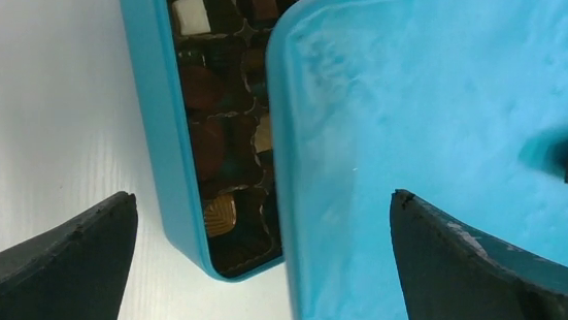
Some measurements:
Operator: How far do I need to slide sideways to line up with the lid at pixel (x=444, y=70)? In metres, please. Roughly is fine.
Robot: right by 0.07
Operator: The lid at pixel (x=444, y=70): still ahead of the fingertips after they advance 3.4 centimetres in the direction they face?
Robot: Yep.
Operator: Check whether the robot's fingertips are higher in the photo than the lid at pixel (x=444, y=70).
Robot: Nope.
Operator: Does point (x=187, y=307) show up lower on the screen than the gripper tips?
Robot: Yep.
